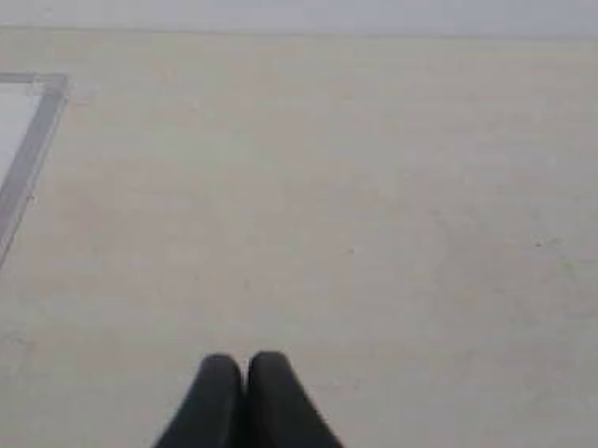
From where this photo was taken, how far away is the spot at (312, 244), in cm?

It's about 43.8cm away.

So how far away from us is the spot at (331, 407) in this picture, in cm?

Roughly 34.5cm from the viewpoint.

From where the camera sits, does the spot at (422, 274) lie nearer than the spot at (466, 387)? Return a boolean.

false

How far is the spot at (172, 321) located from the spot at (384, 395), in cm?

Straight line: 10.9cm.

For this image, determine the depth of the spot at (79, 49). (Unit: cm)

I'd say 64.0cm.

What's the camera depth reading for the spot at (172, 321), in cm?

That's 38.2cm.

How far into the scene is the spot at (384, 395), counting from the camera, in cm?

Depth: 35.3cm.

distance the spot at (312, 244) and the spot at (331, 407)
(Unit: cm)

~11.6cm

